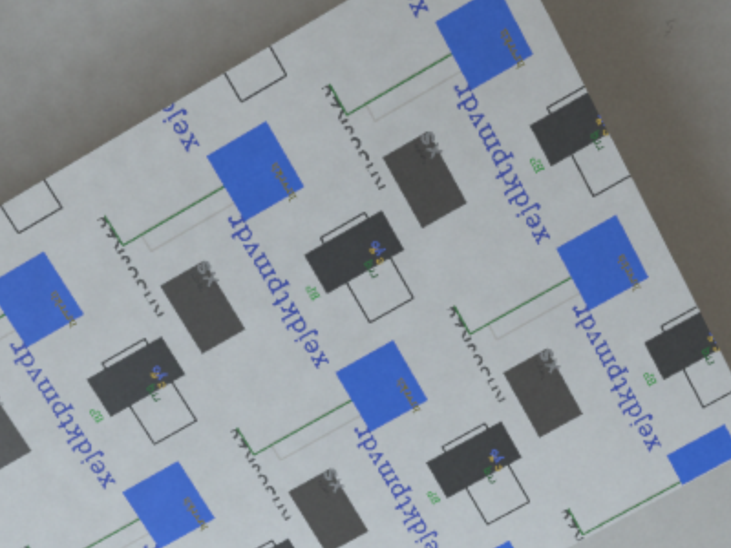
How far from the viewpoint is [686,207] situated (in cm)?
27.7

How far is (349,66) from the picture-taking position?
225mm

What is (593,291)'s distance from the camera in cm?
24.4

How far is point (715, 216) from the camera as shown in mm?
278

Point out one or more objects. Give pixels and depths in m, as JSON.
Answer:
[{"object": "book", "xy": [265, 362], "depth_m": 0.239}]

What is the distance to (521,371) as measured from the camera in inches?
9.71

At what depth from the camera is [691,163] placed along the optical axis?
274mm

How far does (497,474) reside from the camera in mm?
252
